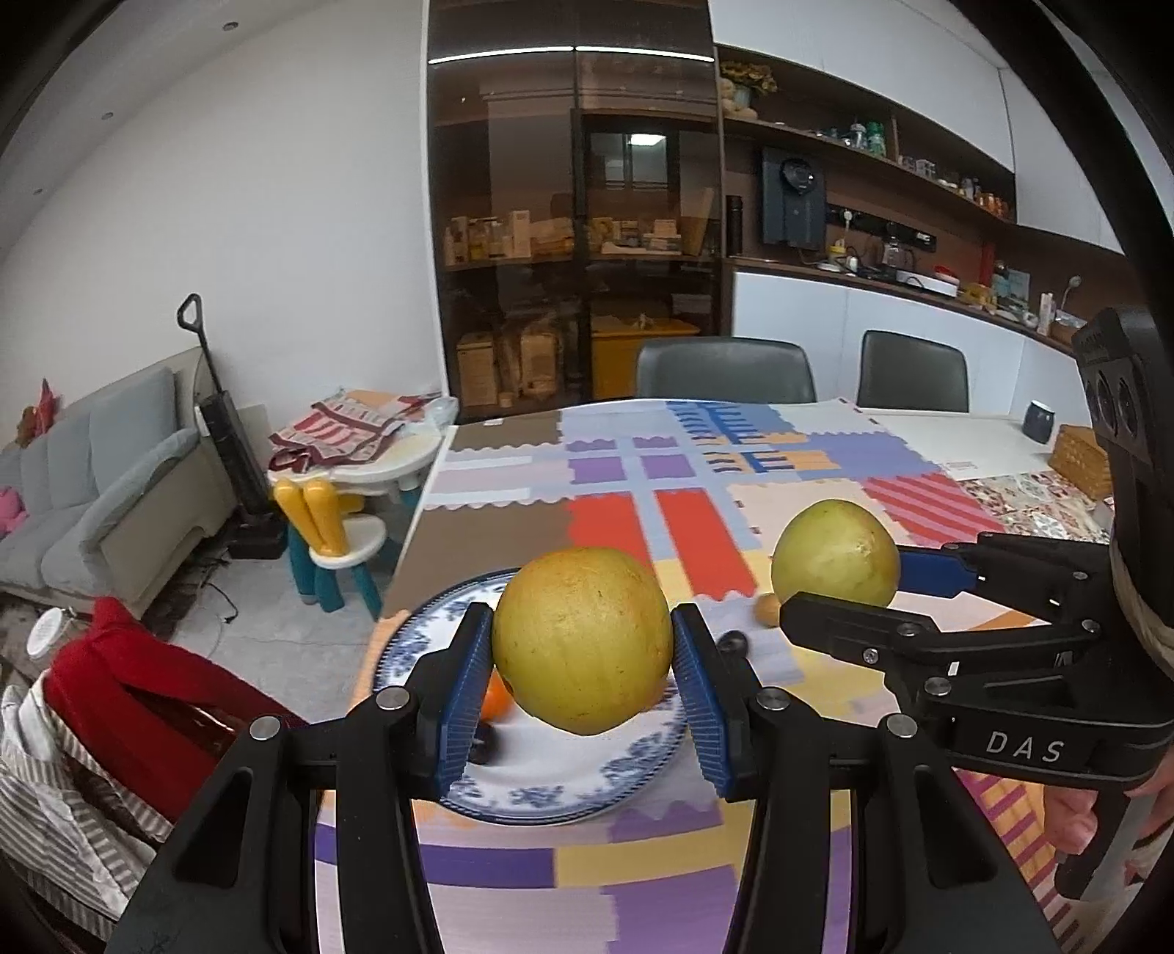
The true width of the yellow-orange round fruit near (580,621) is 4.5 cm.
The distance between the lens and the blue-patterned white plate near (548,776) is 22.4 cm.
